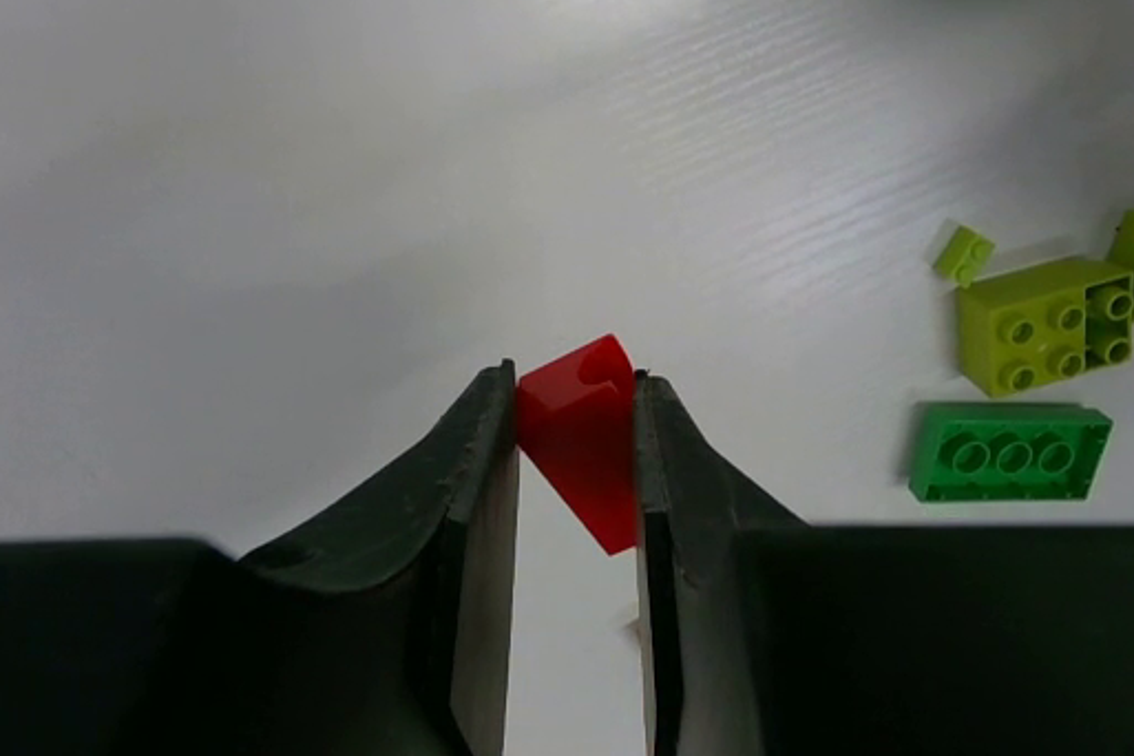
What's the physical length of the yellow-green brick at (1040, 326)? Roughly is fine.
~2 inches
Need depth of the yellow-green brick at (1040, 326) from the camera. Roughly is fine.
~10 inches
